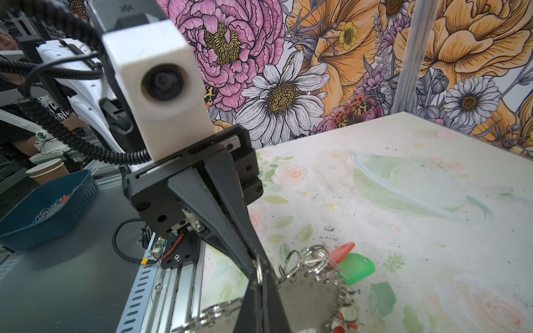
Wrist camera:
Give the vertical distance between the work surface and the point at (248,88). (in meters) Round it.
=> 0.17 metres
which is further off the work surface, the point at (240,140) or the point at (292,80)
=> The point at (240,140)
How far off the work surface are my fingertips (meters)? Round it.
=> 0.21 metres
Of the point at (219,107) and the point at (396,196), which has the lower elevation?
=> The point at (396,196)
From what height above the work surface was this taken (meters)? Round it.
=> 0.30 metres
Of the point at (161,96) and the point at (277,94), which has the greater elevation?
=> The point at (161,96)
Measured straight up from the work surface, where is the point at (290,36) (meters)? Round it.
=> 0.28 metres
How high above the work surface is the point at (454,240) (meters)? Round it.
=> 0.00 metres
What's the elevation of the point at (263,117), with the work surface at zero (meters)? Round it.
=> 0.08 metres
